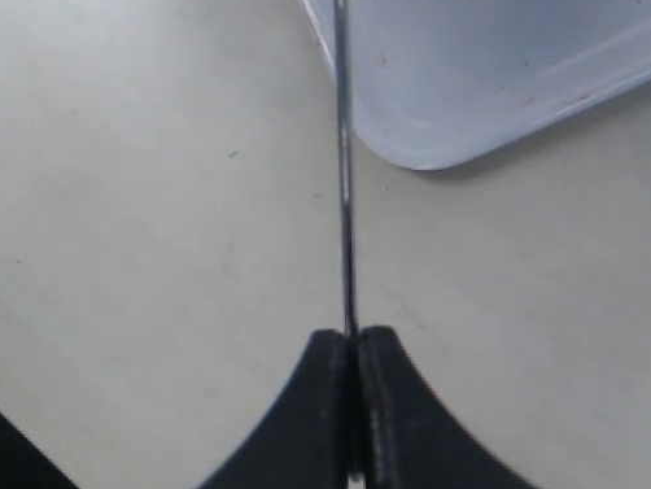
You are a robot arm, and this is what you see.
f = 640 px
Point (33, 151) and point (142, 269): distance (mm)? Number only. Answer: 77
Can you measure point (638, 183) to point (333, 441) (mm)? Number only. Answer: 169
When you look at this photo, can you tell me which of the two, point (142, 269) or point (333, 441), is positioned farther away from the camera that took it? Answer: point (142, 269)
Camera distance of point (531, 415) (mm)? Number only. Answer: 224
